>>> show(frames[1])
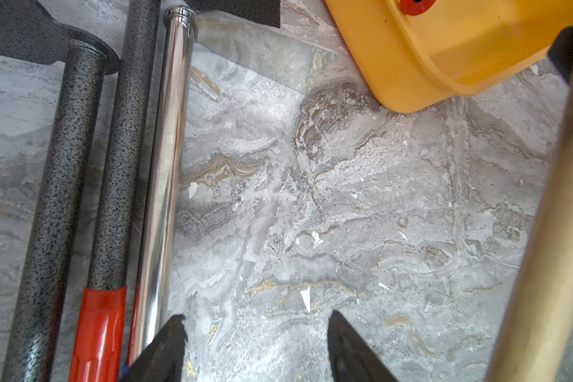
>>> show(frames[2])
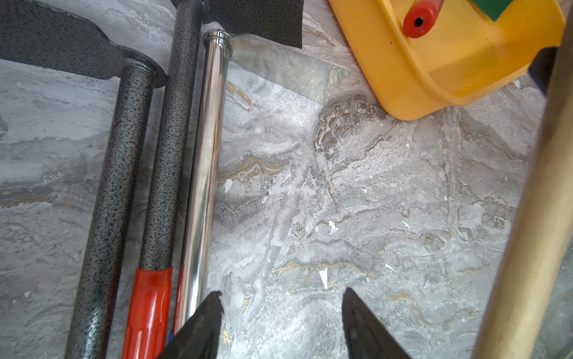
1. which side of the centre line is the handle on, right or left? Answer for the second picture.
left
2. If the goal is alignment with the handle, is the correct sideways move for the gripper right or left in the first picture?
left
